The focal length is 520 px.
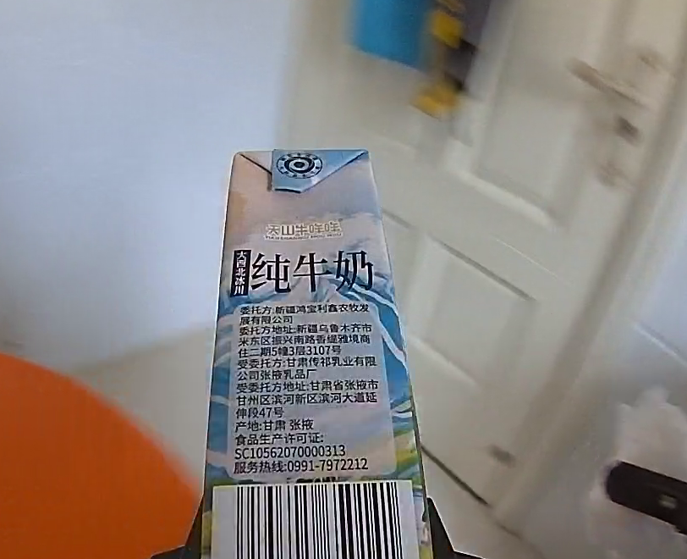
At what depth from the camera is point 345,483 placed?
7.7 cm

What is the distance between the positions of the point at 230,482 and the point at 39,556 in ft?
0.78

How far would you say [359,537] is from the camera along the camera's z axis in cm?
7.2

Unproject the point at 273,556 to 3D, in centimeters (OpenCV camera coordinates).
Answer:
(-1.0, 4.1, 6.9)

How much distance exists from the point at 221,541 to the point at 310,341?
1.57 inches

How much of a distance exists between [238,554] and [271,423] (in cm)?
2.3

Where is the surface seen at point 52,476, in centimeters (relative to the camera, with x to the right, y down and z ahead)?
(-17.9, 11.7, 26.7)

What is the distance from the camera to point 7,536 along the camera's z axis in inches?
8.80

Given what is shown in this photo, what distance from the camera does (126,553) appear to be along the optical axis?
0.776 feet

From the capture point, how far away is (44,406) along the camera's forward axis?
0.32 m

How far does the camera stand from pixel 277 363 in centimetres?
9.2

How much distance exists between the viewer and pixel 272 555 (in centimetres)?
6.9

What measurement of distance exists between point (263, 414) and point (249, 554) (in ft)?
0.08

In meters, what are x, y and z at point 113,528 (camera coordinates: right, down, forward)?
(-0.129, 0.137, 0.249)

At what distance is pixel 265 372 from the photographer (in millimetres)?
91

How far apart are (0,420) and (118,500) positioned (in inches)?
4.49

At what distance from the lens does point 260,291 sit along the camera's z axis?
0.10 meters
